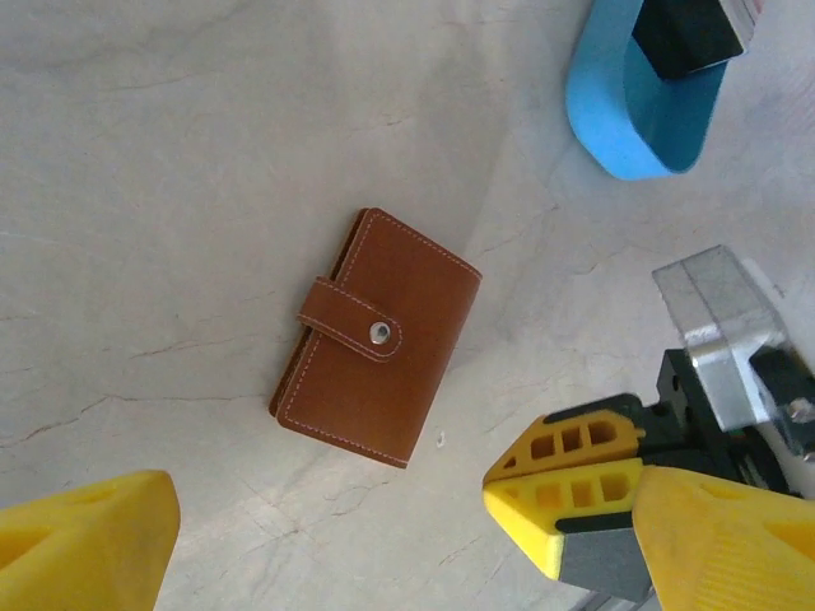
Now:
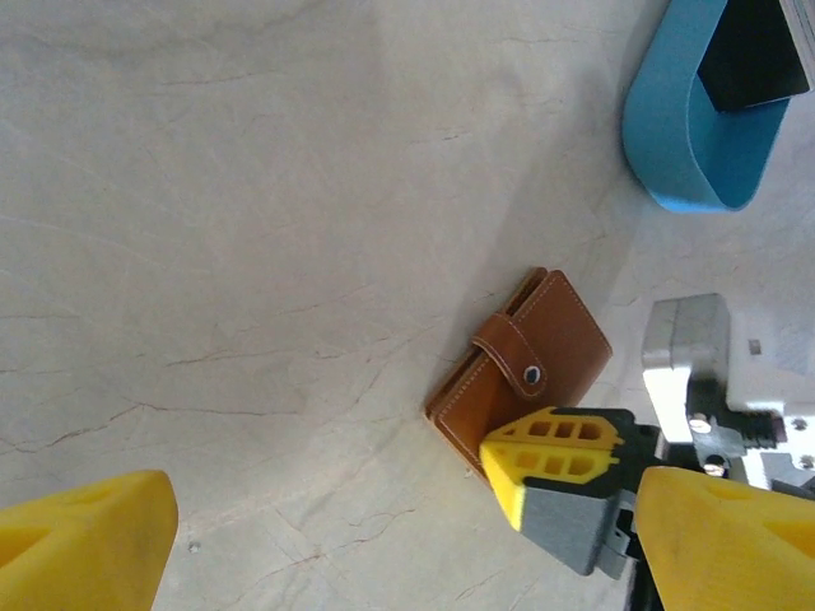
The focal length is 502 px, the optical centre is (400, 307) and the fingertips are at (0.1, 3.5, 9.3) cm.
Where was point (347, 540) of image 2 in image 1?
[324, 514]
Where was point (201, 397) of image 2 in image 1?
[168, 386]
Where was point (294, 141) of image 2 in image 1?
[239, 137]
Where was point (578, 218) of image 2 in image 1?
[529, 192]
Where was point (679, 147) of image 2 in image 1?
[618, 113]
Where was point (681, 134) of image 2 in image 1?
[619, 100]
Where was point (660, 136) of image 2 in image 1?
[600, 105]
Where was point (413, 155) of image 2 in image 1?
[358, 143]
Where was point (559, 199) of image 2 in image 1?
[508, 175]
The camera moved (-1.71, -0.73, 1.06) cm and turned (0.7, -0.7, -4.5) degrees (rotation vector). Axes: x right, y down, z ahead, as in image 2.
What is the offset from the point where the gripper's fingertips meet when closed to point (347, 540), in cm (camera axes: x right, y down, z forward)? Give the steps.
Match in image 1: (324, 514)
Lens distortion: small
Corrected for the turn = (324, 514) rotated by (-0.7, 0.7, 4.5) degrees = (314, 514)
Disparity in x = 314 − 347 = -33 px
Pixels from centre = 314 − 400 = -86 px
Depth = (focal length × move right − pixels from centre × move ahead) ÷ disparity = (502 × (-1.71) − (-86) × 1.06) ÷ (-33) = (-858.42 − (-91.16)) ÷ (-33) = -767.26 ÷ (-33) = 23.3 cm
Right of the camera = (x − centre x) × depth ÷ focal length = (347 − 400) × 23.3 ÷ 502 = -2.5 cm
Down from the camera = (y − centre y) × depth ÷ focal length = (540 − 307) × 23.3 ÷ 502 = 10.8 cm
From the fingertips = (right, down, depth) − fingertips = (-2.5, 10.8, 23.3) − (0.1, 3.5, 9.3) = (-2.6, 7.3, 14.0) cm
Between the fingers? no
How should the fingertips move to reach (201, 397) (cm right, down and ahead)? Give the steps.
Match in image 1: (168, 386)
Lens distortion: small
Corrected for the turn = (168, 386) rotated by (-0.7, 0.7, 4.5) degrees = (169, 374)
Disparity in x = 169 − 201 = -32 px
Pixels from centre = 169 − 400 = -231 px
Depth = (focal length × move right − pixels from centre × move ahead) ÷ disparity = (502 × (-1.71) − (-231) × 1.06) ÷ (-32) = (-858.42 − (-244.86)) ÷ (-32) = -613.56 ÷ (-32) = 19.2 cm
Right of the camera = (x − centre x) × depth ÷ focal length = (201 − 400) × 19.2 ÷ 502 = -7.6 cm
Down from the camera = (y − centre y) × depth ÷ focal length = (397 − 307) × 19.2 ÷ 502 = 3.4 cm
From the fingertips = (right, down, depth) − fingertips = (-7.6, 3.4, 19.2) − (0.1, 3.5, 9.3) = (-7.7, -0.1, 9.9) cm
Between the fingers? no
